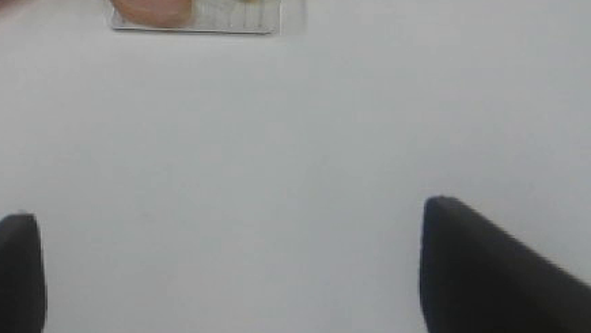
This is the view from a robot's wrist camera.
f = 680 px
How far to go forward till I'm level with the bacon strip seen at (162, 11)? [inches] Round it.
14 inches.
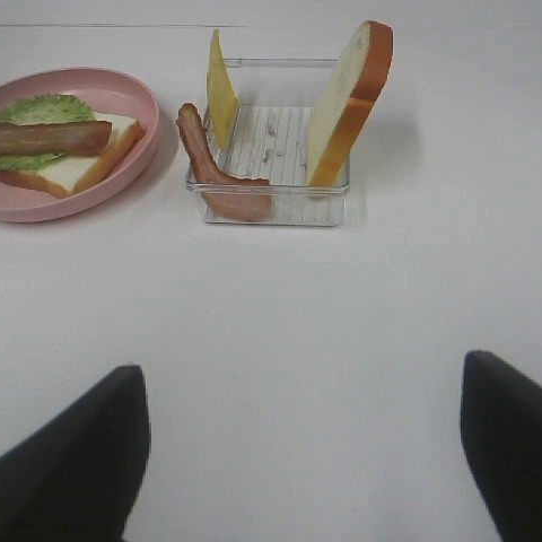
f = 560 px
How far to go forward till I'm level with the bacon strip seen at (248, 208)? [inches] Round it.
14 inches.
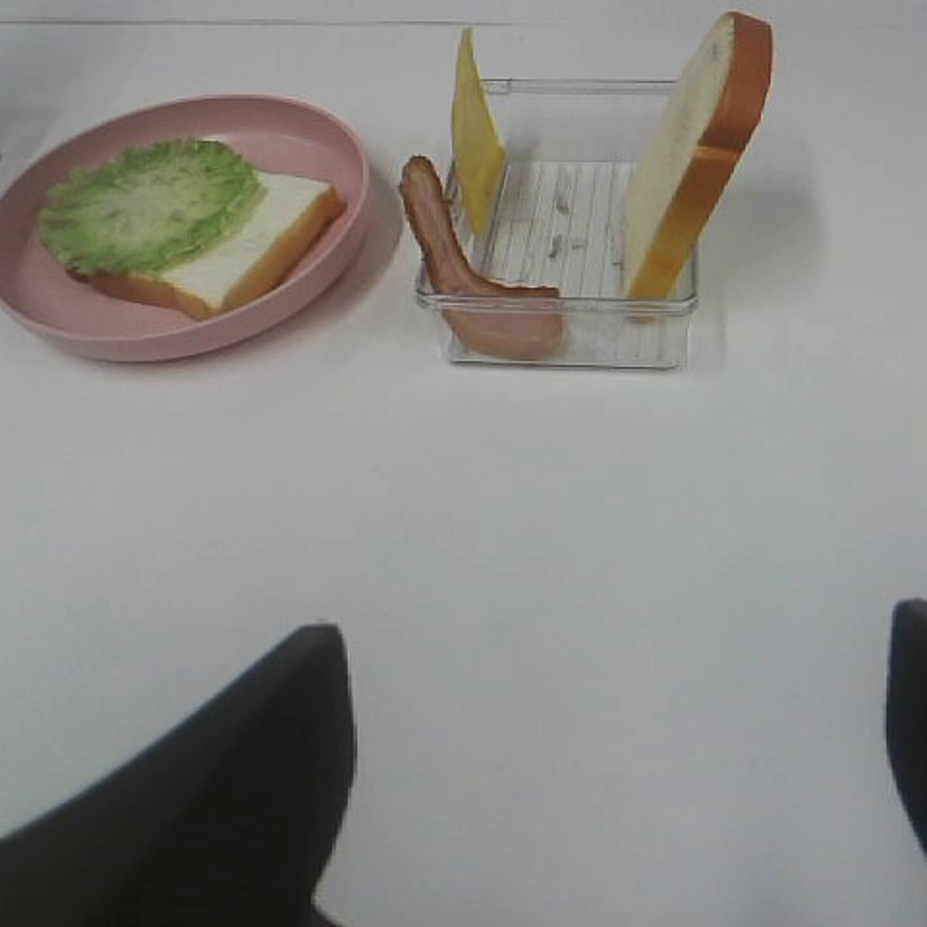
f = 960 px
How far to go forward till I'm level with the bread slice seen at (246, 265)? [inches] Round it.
16 inches.
